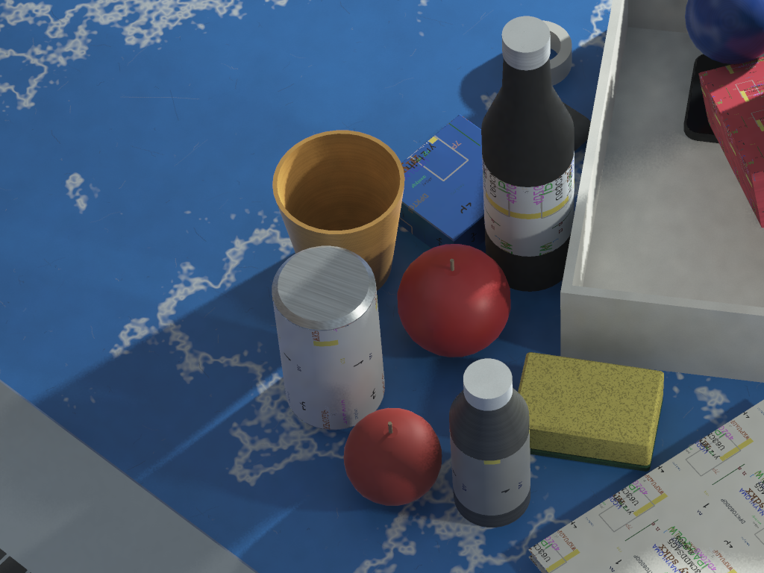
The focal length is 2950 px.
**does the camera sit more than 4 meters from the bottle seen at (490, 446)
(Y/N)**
N

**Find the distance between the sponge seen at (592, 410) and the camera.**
Looks like 1.90 meters.

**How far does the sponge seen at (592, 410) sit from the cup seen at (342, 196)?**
The distance is about 0.24 meters.

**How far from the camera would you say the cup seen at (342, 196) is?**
That's 2.01 meters.

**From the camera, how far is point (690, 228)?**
2.02 meters from the camera.

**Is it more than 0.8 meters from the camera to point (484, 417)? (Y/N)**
Y

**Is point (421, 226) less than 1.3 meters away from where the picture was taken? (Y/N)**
N

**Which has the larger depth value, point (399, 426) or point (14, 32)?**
Point (14, 32).

